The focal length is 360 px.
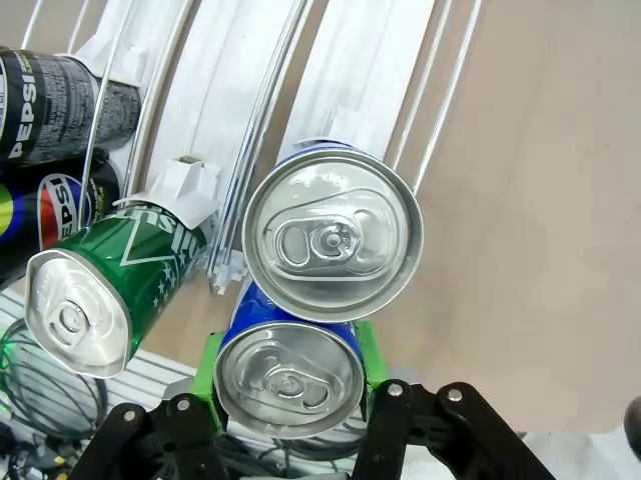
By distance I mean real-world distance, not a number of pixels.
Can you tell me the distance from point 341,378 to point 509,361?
251 millimetres

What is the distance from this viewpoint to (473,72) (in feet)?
0.706

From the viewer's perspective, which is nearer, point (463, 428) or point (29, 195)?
point (463, 428)

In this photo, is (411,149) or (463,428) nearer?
(463,428)

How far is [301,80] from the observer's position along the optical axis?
0.210 m

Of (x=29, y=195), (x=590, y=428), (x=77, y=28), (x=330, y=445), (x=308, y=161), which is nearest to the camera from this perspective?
(x=308, y=161)

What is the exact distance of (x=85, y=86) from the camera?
0.138m

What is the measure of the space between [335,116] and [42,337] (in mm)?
198

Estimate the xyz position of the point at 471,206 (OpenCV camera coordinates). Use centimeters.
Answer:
(10.8, -3.0, 24.5)

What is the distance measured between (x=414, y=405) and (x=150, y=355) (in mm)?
447

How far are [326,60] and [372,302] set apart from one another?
0.166 metres

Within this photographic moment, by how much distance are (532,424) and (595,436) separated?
1.310 metres

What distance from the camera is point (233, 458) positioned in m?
0.465

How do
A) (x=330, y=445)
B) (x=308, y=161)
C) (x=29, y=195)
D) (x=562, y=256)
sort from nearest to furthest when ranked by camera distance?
(x=308, y=161) → (x=29, y=195) → (x=562, y=256) → (x=330, y=445)

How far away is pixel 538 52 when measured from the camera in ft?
0.686

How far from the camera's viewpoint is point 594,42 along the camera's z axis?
20.4 centimetres

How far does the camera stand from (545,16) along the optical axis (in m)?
0.200

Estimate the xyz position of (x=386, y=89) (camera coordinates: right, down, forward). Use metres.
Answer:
(0.041, -0.101, 0.213)

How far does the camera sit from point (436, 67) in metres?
0.214

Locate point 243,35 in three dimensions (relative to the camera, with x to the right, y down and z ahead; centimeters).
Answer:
(-4.8, -13.4, 19.9)

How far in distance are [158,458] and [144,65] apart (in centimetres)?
22.5

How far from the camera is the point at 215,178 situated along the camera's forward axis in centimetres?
21.9

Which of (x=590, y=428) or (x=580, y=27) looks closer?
(x=580, y=27)
